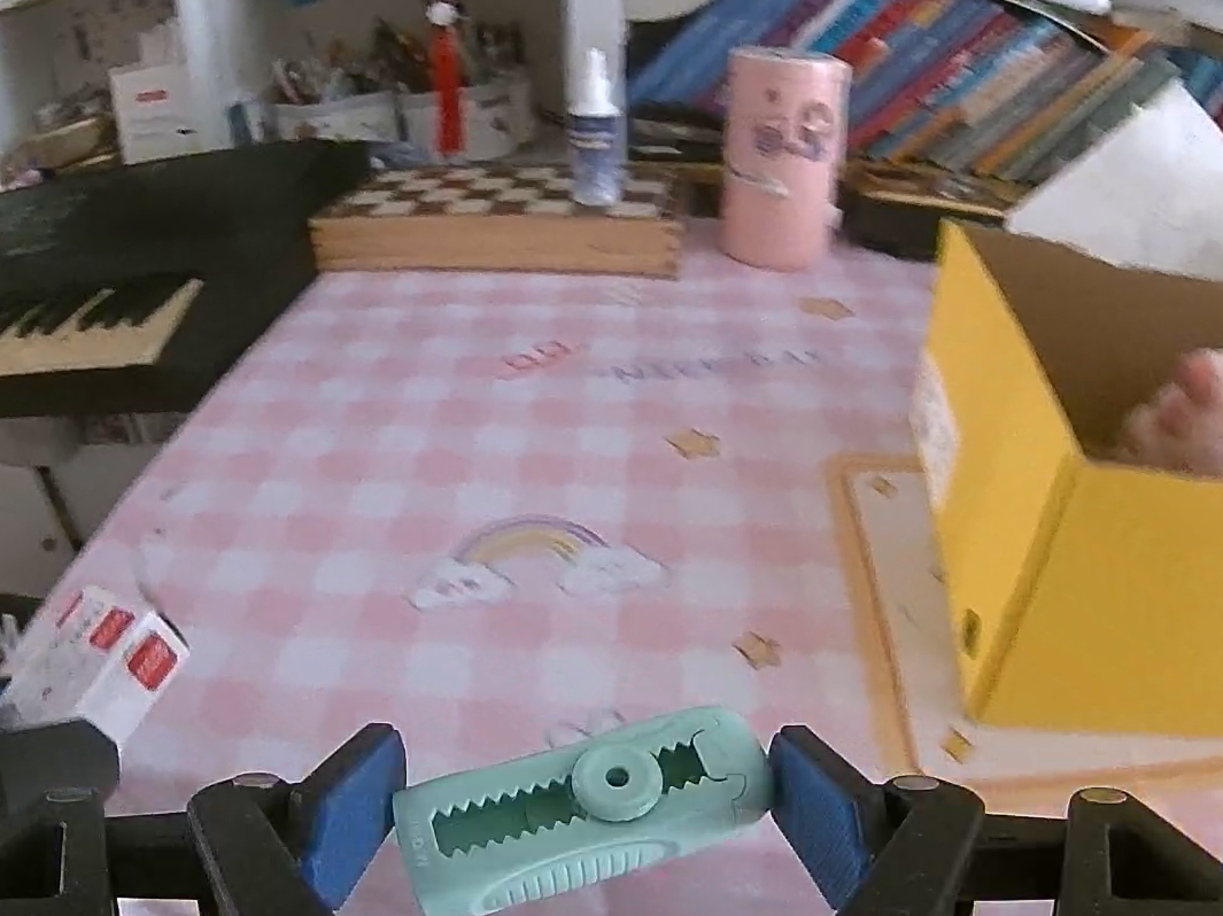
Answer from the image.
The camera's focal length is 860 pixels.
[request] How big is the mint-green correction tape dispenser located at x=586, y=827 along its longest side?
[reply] 2.2 inches
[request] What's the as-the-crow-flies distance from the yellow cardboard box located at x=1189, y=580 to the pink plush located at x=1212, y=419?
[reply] 5.4 inches
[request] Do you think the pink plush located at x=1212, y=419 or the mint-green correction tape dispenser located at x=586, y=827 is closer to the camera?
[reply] The mint-green correction tape dispenser
